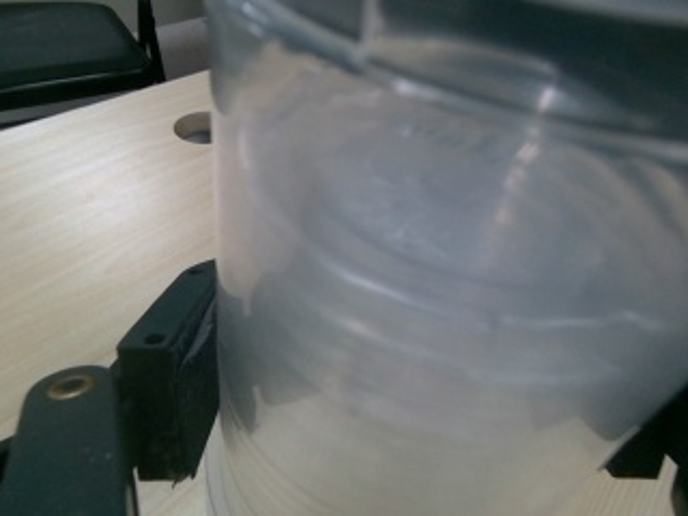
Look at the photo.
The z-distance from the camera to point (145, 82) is 0.986 m.
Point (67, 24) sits 1.004 m from the camera.
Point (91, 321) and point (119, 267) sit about 0.039 m from each other.
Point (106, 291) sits 0.253 m from the camera.
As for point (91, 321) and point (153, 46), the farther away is point (153, 46).
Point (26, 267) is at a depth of 0.258 m.
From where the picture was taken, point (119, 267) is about 0.266 m away.
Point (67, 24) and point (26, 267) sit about 1.003 m from each other.
